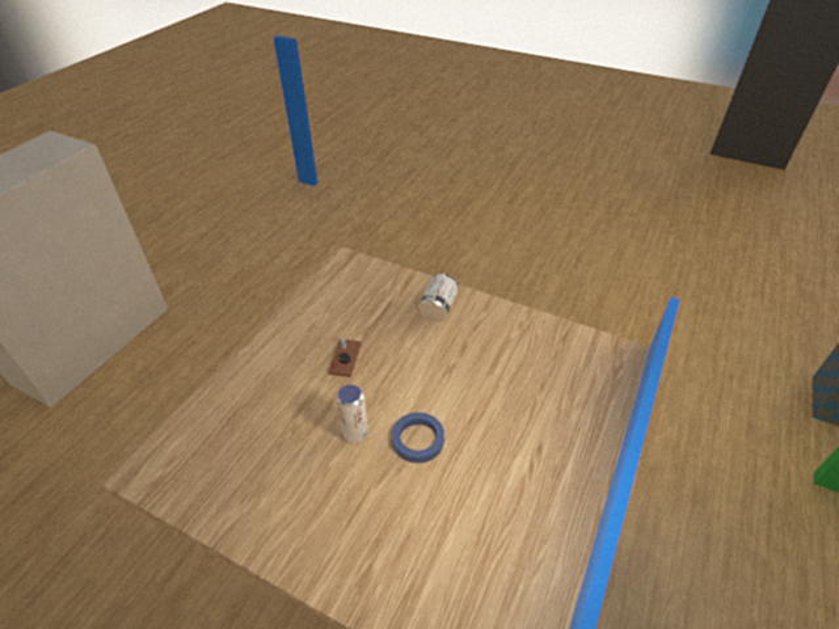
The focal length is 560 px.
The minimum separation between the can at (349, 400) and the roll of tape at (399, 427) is 2.0 inches.
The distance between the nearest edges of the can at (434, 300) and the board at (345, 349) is 6.5 inches.
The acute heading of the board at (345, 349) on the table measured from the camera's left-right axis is 81°.
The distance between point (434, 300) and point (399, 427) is 13.5 inches.
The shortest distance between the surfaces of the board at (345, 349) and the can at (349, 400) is 4.9 inches.
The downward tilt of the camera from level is 44°.
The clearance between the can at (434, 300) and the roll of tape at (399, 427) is 11.2 inches.
